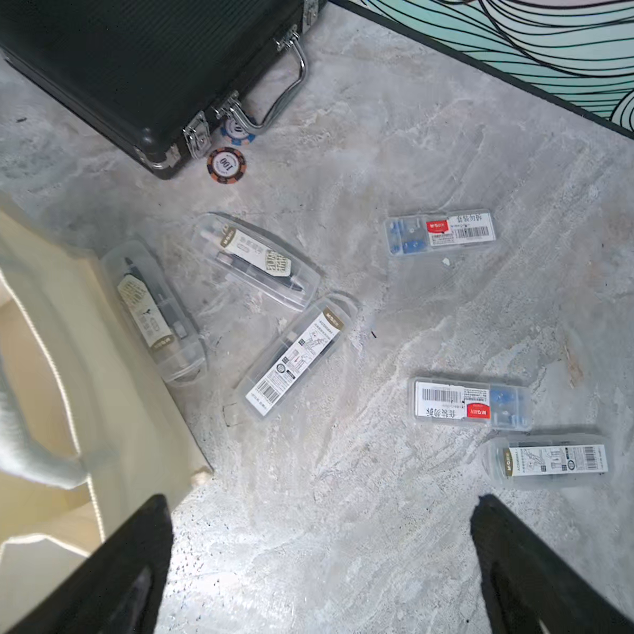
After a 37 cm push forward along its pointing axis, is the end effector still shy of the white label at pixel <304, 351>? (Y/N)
N

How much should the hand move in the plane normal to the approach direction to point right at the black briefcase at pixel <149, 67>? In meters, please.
0.153 m to the left / 0.131 m up

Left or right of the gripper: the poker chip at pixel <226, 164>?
left

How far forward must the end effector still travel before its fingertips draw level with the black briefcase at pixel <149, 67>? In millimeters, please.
321 mm

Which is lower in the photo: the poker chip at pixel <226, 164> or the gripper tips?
the gripper tips

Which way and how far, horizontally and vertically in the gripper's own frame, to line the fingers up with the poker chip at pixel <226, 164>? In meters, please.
0.096 m to the left / 0.052 m up

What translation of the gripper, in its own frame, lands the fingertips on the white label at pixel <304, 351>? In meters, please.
0.010 m to the left / 0.094 m down / 0.228 m forward

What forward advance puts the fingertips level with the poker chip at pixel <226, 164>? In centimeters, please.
34.9 cm

